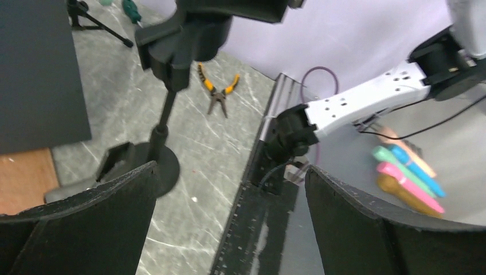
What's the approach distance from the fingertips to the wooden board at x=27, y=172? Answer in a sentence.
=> Only counting the approach direction, the wooden board at x=27, y=172 is forward of the fingertip plane by 10.8 centimetres.
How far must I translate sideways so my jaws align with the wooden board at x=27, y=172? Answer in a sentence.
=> The TCP must translate sideways to align with the wooden board at x=27, y=172, by 31.5 centimetres to the left.
